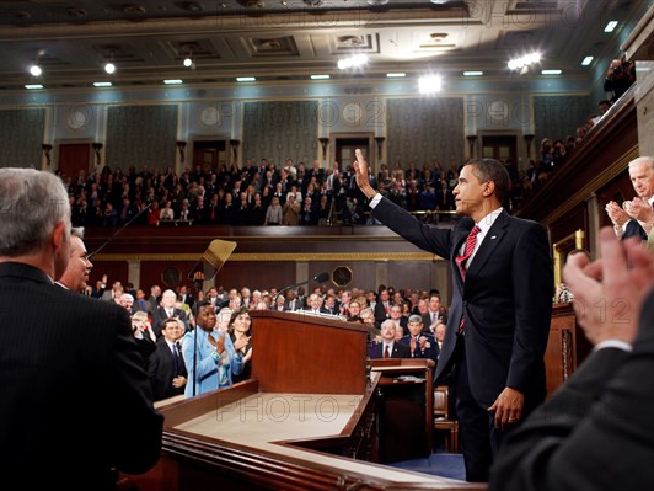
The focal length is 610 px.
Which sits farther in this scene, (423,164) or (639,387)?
(423,164)

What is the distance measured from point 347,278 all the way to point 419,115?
6.30m

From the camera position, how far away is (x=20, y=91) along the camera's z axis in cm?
1960

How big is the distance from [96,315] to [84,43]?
17491 millimetres

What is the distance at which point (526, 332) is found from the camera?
2.07 meters

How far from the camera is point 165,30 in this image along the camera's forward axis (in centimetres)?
1568

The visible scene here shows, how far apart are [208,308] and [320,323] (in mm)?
2039

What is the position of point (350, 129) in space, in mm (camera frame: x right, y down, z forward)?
(716, -3448, 18335)

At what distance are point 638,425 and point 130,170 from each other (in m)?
17.8

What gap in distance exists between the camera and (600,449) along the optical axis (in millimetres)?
634

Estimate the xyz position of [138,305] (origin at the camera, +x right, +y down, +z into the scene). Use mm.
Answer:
(-3162, 1010, 10357)

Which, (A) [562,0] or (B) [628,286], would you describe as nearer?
(B) [628,286]

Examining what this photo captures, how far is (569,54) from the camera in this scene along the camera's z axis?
16429 mm

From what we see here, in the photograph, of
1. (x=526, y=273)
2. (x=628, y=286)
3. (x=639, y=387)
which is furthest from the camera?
(x=526, y=273)

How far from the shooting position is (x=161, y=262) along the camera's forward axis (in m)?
14.7

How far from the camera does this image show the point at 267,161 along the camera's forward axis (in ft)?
59.7

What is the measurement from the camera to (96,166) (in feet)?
62.3

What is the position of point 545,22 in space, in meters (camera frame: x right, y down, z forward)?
(5.32, -5.42, 14.90)

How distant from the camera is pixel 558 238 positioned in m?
10.4

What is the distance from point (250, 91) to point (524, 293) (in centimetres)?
1755

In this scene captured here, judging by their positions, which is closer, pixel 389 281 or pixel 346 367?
pixel 346 367

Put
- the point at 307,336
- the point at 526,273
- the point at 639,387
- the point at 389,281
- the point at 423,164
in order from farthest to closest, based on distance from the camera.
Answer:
the point at 423,164
the point at 389,281
the point at 307,336
the point at 526,273
the point at 639,387

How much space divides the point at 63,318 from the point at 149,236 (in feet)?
45.6
